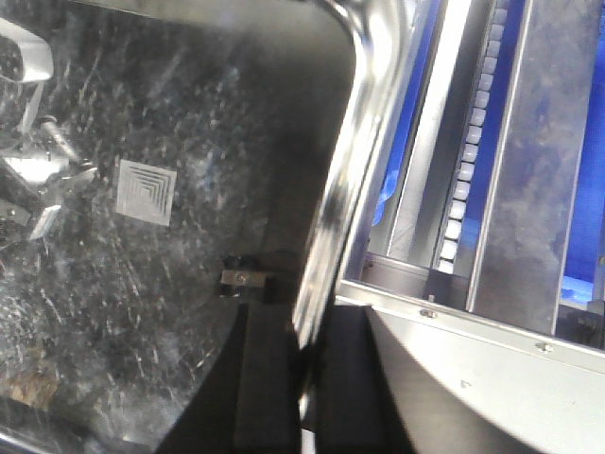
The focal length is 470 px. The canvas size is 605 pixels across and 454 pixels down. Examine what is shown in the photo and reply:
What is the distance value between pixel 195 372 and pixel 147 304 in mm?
36

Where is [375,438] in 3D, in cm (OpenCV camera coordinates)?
(1.1, 3.4, 7.0)

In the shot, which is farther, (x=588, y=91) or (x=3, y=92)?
(x=588, y=91)

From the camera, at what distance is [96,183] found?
0.650ft

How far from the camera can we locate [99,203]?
0.199m

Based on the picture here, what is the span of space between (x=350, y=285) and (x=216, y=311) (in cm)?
8.4

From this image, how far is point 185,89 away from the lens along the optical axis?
18.0 centimetres

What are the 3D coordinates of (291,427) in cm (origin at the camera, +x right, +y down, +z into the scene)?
(-0.2, 3.2, 7.0)

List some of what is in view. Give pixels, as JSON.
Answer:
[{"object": "roller track", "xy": [464, 180]}]

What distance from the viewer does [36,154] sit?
20.5cm

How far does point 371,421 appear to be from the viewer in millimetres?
73

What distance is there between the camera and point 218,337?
0.650ft

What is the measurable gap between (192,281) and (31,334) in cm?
8.6

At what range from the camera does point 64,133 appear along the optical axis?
0.198 meters

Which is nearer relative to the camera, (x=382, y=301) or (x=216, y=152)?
(x=216, y=152)

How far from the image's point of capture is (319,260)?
0.118 meters

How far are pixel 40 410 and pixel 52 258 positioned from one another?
0.255 feet
